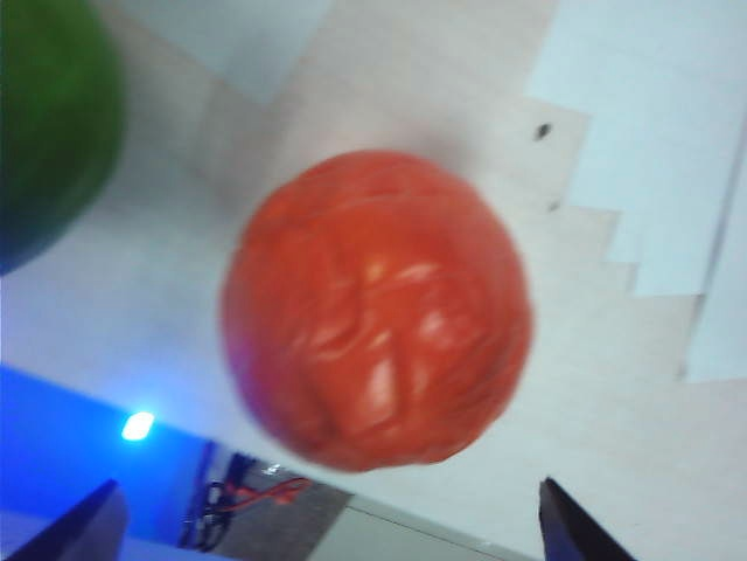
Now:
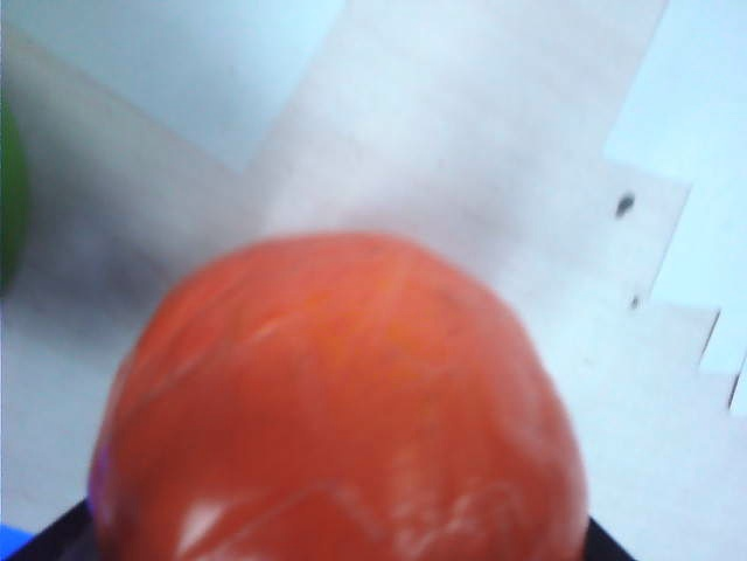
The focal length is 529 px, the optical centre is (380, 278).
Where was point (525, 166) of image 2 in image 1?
[471, 102]
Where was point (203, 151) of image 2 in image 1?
[241, 91]
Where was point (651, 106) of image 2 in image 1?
[558, 58]
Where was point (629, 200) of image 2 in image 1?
[547, 128]
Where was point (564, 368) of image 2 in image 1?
hidden
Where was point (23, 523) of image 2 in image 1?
[94, 391]
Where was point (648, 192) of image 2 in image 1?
[560, 122]
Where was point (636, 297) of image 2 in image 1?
[556, 203]
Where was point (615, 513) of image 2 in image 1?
[550, 380]
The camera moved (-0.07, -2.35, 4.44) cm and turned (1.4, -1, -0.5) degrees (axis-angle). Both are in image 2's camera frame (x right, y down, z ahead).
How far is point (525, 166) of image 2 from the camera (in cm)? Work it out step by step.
Match in image 1: (471, 102)
Lens distortion: small
Without the rotation = (471, 102) rotated by (-1.4, 1, 0.5) degrees = (481, 117)
Shift in y = 117 - 166 = -49 px
Pixels from centre = 117 - 278 = -161 px
Depth = (focal length * move down - pixels from centre * move ahead) / shift = (529 * (-2.35) - (-161) * 4.44) / (-49) = (-1243.15 - (-714.84)) / (-49) = -528.31 / (-49) = 10.8 cm
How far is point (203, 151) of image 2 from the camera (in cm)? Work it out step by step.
Match in image 1: (241, 91)
Lens distortion: small
Without the rotation = (241, 91) rotated by (-1.4, 1, 0.5) degrees = (253, 105)
Shift in x = 253 - 203 = 50 px
Pixels from centre = 253 - 380 = -127 px
Depth = (focal length * move right - pixels from centre * move ahead) / shift = (529 * (-0.07) - (-127) * 4.44) / 50 = (-37.03 - (-563.88)) / 50 = 526.85 / 50 = 10.5 cm
